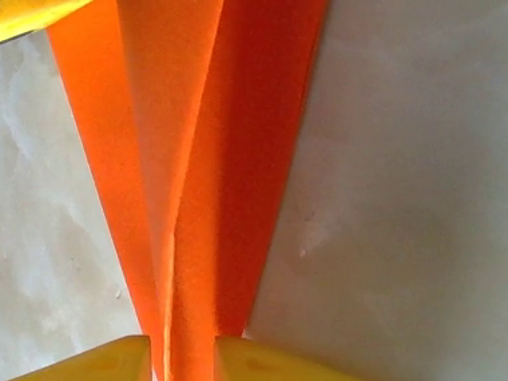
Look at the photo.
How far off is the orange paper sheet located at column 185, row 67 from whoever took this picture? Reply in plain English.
Along the camera's viewing axis, the orange paper sheet located at column 185, row 67 is 9 centimeters out.

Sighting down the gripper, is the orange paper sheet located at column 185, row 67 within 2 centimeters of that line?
No

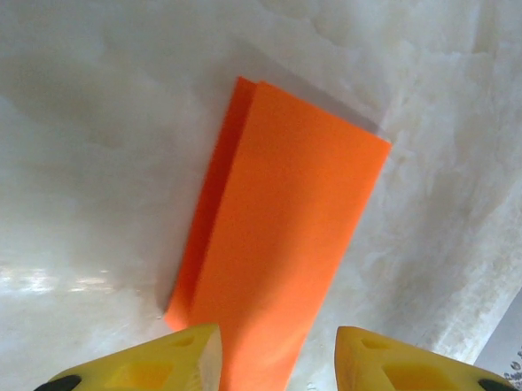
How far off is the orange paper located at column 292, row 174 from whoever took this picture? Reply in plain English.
Along the camera's viewing axis, the orange paper located at column 292, row 174 is 15 centimeters out.

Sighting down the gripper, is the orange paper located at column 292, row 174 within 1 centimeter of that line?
No

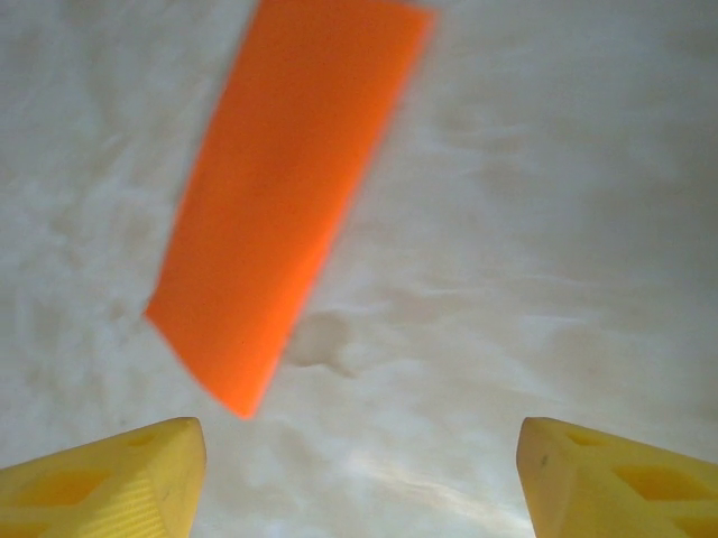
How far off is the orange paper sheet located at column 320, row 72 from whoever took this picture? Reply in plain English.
Along the camera's viewing axis, the orange paper sheet located at column 320, row 72 is 20 centimeters out.

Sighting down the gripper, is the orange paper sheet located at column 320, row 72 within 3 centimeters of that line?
No

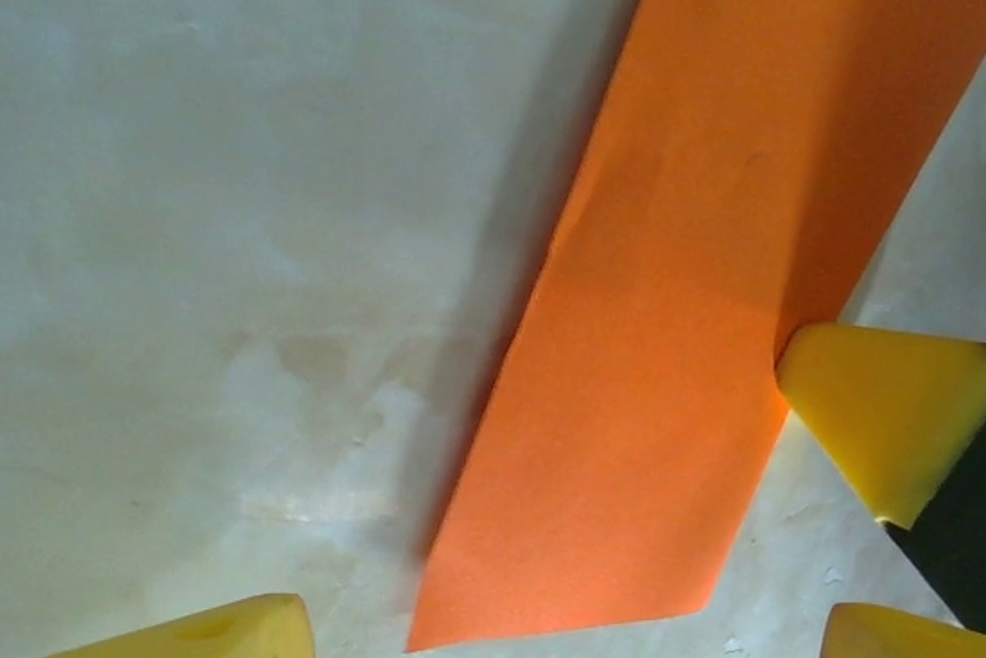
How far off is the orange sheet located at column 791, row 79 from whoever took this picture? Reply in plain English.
Along the camera's viewing axis, the orange sheet located at column 791, row 79 is 14 centimeters out.

